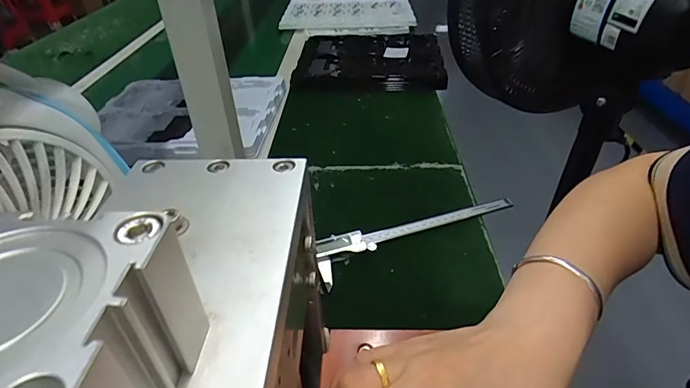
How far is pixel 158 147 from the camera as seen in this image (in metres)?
0.623

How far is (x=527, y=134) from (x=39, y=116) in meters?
0.915

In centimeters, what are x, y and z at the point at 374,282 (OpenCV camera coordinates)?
(3.1, 9.4, 44.8)

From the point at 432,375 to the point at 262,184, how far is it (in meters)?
0.118

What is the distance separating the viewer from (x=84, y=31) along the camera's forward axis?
1186 mm

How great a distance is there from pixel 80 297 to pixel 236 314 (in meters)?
0.051

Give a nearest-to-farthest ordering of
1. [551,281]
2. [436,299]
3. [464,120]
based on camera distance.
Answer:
1. [551,281]
2. [436,299]
3. [464,120]

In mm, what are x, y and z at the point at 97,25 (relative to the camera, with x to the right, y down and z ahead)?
(-715, -487, 1209)

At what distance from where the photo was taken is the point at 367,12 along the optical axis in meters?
1.222

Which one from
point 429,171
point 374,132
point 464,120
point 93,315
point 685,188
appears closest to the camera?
point 93,315

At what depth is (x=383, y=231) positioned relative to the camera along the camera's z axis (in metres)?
0.501

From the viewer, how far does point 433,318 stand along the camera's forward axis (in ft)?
1.388

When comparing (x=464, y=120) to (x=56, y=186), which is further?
(x=464, y=120)

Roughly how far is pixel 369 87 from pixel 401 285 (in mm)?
487

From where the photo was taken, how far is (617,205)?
12.12 inches

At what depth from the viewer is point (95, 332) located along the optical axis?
0.242 ft

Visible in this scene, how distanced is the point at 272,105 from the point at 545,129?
0.611 m

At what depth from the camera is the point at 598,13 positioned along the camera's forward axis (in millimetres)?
515

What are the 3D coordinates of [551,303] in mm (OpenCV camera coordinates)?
(119, 63, 242)

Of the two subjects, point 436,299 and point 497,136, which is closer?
point 436,299

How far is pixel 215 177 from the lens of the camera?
0.602 ft

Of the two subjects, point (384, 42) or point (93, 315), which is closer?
point (93, 315)

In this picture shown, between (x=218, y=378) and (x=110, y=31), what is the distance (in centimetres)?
141.2
